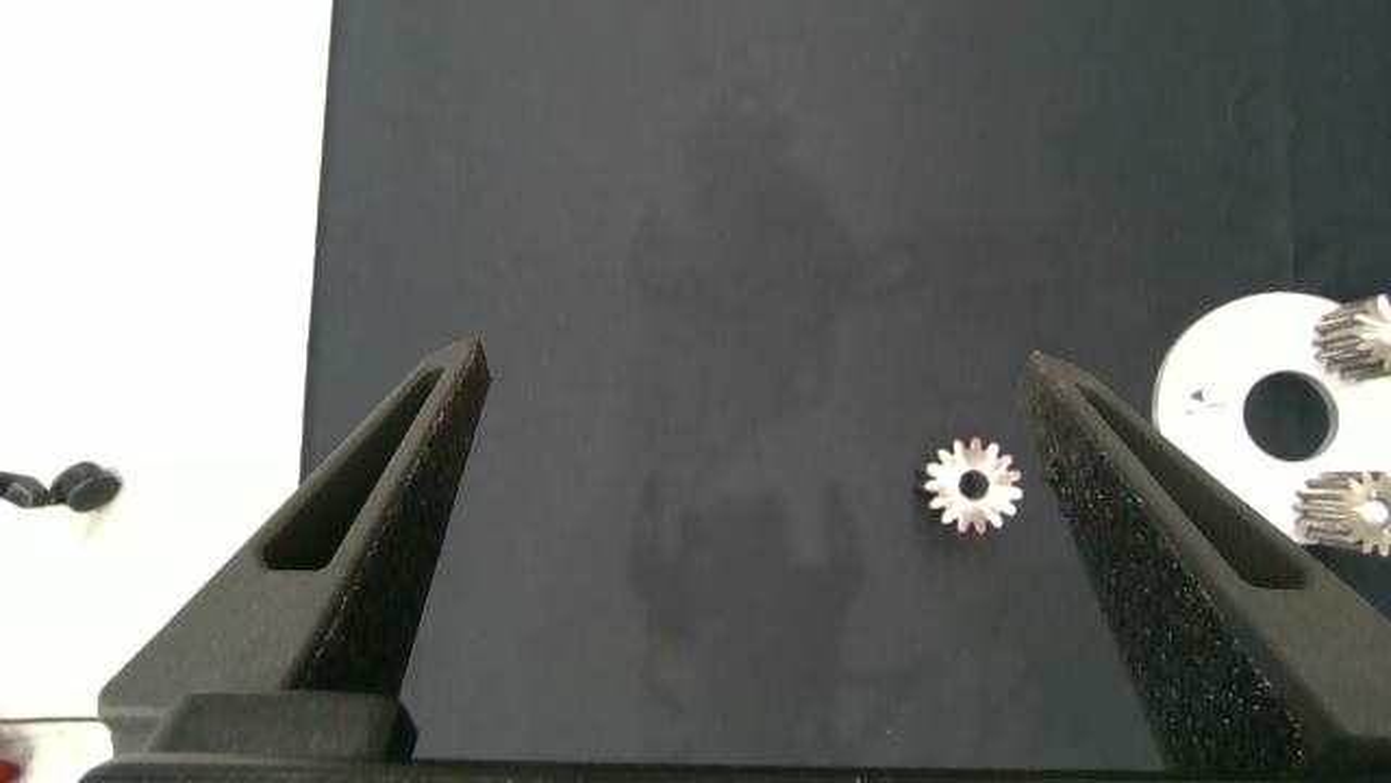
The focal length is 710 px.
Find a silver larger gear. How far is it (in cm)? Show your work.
Position in the image: (972, 479)
Opposite edges: (939, 451), (1002, 514)
Span in the image = √((1002 - 939)² + (514 - 451)²) = 89 px
Physical span ≈ 4.7 cm
Depth = focal length · physical span / span in the image = 710 · 4.7 / 89 = 37.5 cm
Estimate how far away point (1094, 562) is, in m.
0.103
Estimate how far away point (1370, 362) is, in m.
0.364
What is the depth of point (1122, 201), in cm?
41.5
